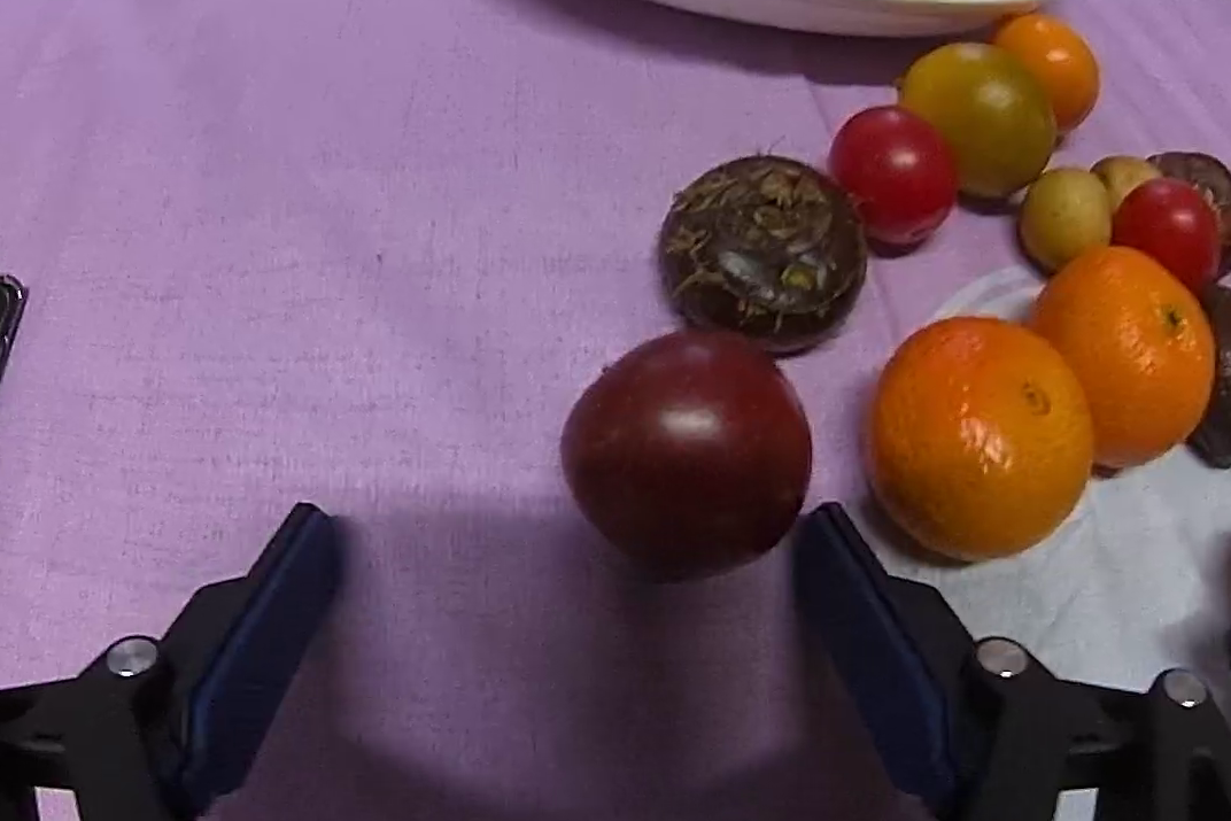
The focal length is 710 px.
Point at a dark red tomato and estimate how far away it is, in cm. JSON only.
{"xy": [688, 450], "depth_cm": 9.2}
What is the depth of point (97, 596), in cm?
11.1
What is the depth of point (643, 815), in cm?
9.3
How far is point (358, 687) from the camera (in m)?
0.105
